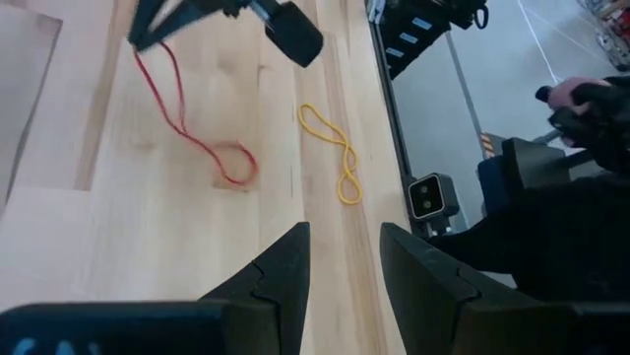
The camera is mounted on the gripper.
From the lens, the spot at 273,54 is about 378 mm away.
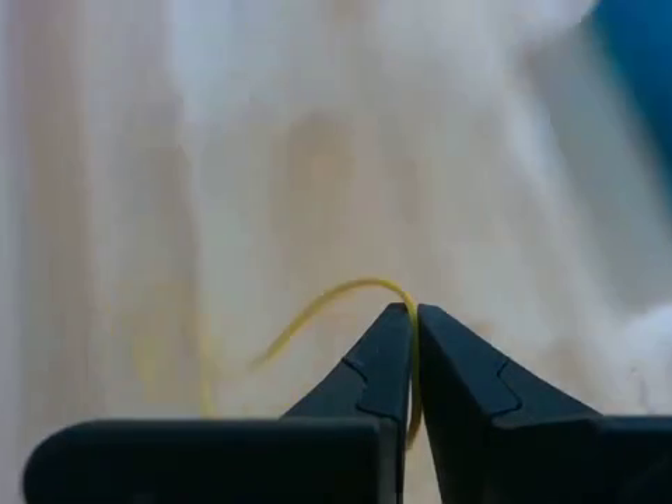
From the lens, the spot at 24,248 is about 197 mm away.
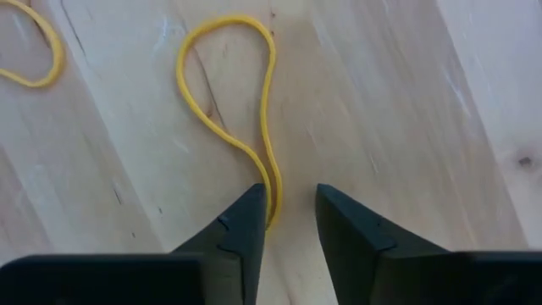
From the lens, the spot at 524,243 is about 90 mm away.
